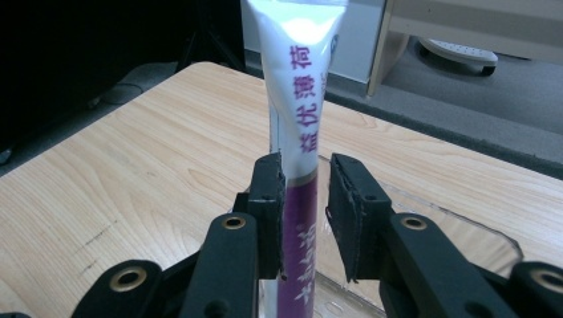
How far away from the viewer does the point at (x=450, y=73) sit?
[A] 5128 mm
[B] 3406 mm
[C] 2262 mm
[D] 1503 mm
D
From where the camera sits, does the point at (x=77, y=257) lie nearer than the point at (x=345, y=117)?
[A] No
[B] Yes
B
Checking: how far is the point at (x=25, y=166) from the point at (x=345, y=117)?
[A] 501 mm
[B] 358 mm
B
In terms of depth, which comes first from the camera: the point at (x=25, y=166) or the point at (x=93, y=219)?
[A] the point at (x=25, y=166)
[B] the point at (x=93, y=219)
B
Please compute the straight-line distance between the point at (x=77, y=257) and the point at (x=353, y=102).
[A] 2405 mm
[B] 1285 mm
B
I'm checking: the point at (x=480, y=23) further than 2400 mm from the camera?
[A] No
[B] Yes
A
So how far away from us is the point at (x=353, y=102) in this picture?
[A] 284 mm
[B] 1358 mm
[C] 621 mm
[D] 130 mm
B
